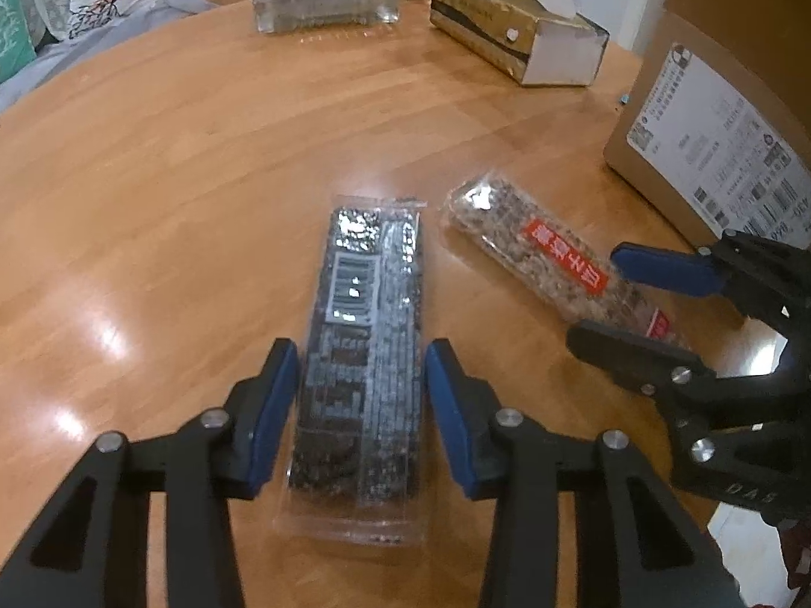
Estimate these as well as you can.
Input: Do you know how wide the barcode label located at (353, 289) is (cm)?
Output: About 1.7 cm across.
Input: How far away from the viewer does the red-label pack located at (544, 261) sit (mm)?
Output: Approximately 143 mm.
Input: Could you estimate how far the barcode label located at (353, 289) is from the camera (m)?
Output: It's about 0.137 m away.
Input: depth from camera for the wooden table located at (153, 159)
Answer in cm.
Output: Close to 20.3 cm.
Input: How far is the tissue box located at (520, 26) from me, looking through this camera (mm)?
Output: Estimated at 227 mm.
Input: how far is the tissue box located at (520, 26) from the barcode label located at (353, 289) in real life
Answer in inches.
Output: About 9.6 in, straight-line.
